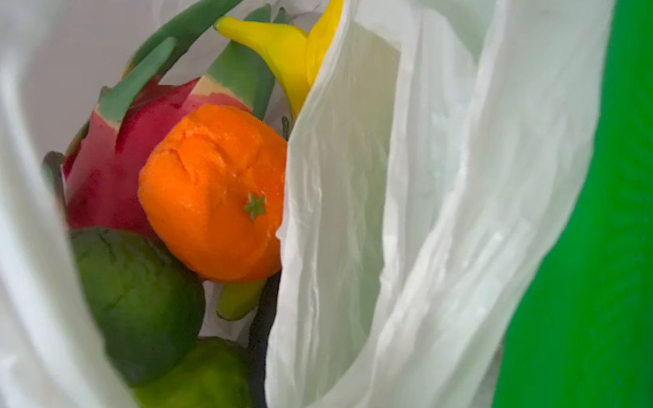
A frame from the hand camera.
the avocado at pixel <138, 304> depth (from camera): 17.1cm.
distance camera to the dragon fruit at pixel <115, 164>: 21.7cm.
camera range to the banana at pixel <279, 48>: 24.2cm.
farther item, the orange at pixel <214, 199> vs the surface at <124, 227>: The surface at <124, 227>.
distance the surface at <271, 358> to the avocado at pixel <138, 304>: 7.0cm.
